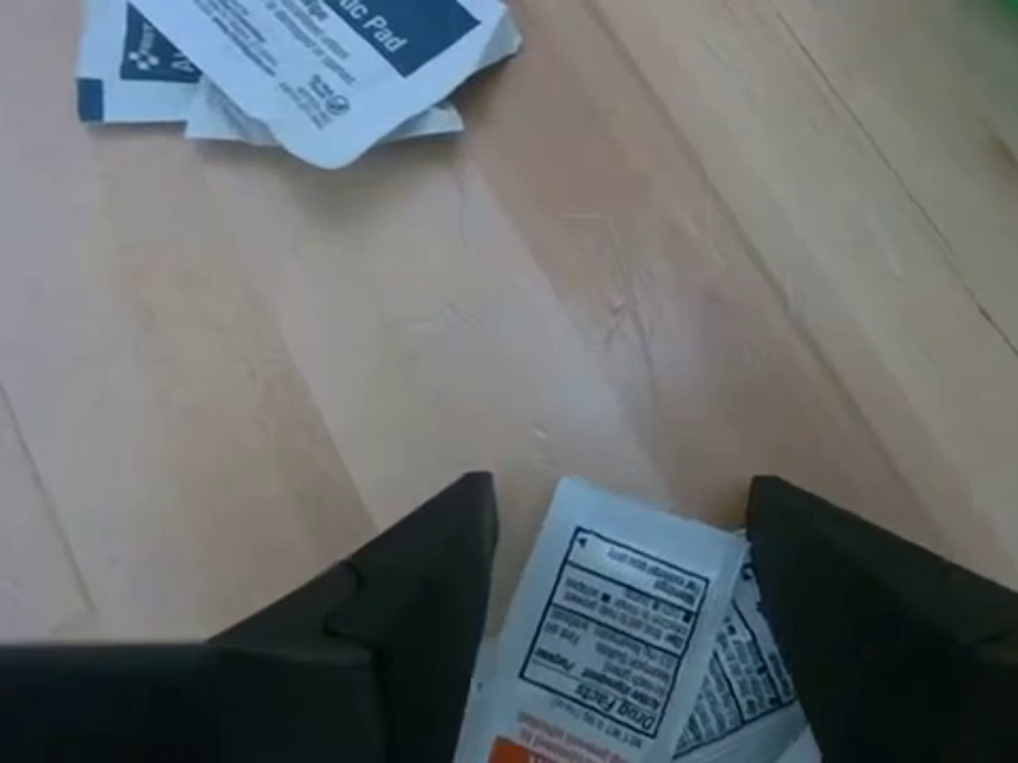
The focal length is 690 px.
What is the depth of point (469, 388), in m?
0.115
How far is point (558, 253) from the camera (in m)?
0.120
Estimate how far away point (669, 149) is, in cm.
12.5
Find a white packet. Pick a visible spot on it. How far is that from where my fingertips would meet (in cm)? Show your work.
Where the fingertips would meet: at (623, 497), depth ≈ 10.9 cm
White packet: at (620, 607), depth ≈ 11.0 cm
Forward = object depth - fingertip depth = 11.0 - 10.9 = 0.1 cm
Right of the fingertips ≈ 0.0 cm
Down from the fingertips ≈ 1.8 cm
Straight-line distance = √(forward² + right² + down²) = √(0.1² + 0.0² + 1.8²) = 1.8 cm
